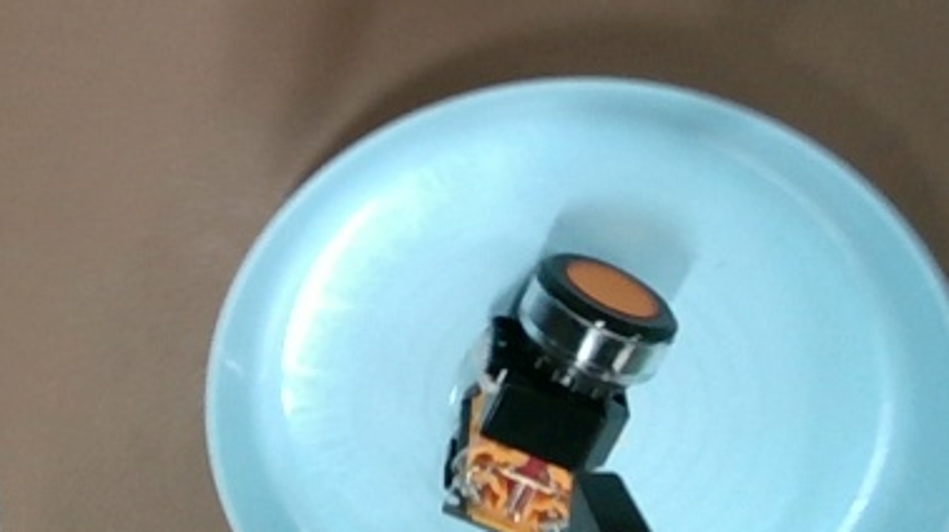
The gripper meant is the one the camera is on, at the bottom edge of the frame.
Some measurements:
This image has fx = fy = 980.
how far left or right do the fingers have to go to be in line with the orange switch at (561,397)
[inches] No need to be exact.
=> 2 in to the right
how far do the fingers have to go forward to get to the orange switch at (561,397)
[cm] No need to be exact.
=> 6 cm
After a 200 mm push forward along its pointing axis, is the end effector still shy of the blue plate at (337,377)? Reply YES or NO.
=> NO
